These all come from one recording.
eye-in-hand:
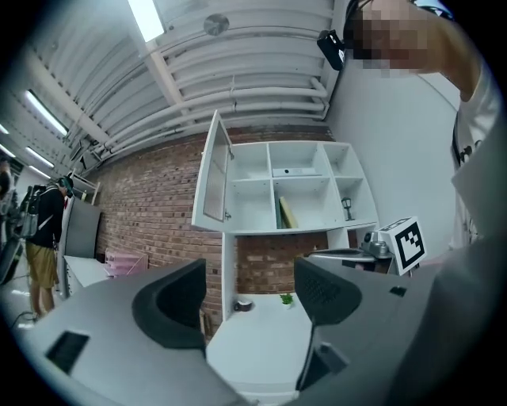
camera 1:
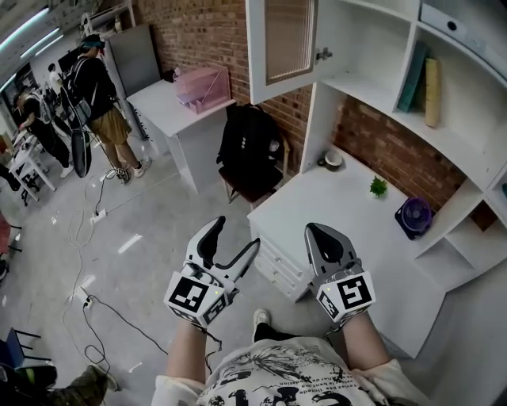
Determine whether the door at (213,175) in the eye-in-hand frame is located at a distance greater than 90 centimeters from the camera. No.
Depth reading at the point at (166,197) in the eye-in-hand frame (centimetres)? 115.2
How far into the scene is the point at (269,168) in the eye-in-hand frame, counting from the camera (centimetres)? 75.4
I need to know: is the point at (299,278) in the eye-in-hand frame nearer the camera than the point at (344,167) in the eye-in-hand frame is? Yes.
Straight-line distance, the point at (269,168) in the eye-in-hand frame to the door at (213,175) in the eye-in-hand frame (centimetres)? 37.3
